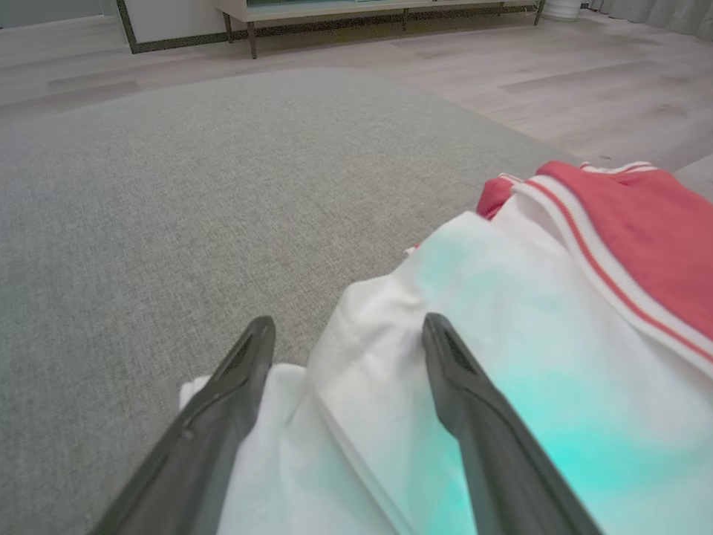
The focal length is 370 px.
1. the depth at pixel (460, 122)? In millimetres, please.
about 309 millimetres
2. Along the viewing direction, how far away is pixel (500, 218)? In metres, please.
about 0.137 metres
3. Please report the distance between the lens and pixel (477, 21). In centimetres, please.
about 246.6 centimetres
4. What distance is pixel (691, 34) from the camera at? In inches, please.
about 102.3 inches
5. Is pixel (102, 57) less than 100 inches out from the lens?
yes
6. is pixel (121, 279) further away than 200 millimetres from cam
no
